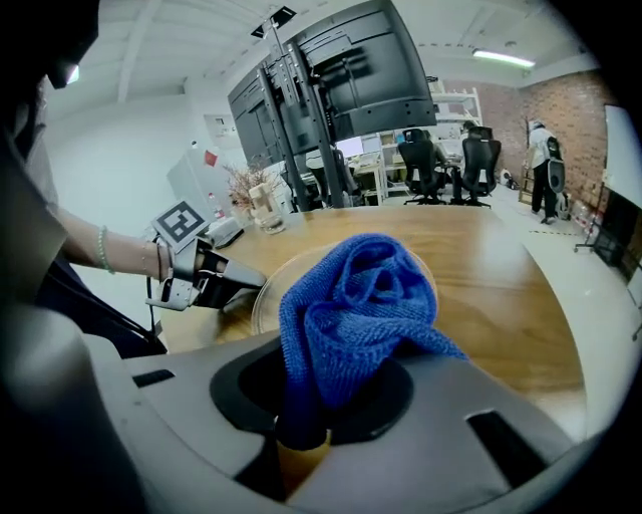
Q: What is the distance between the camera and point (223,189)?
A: 144.3 cm
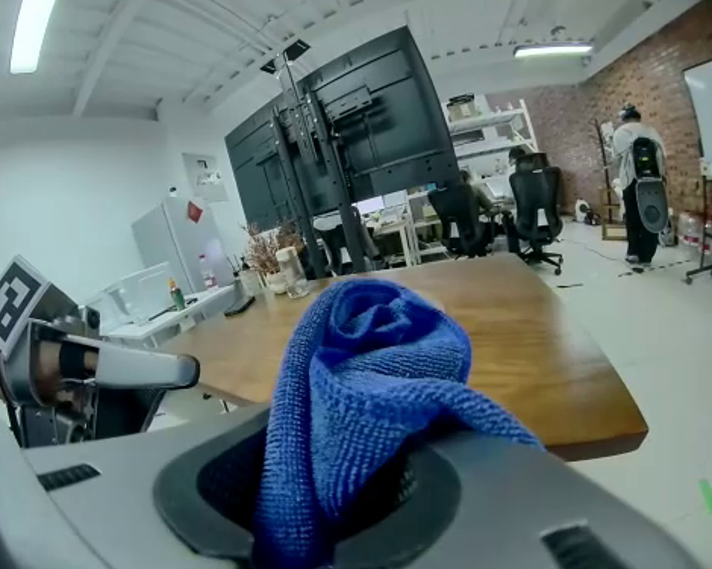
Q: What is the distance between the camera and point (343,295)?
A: 10.8 cm
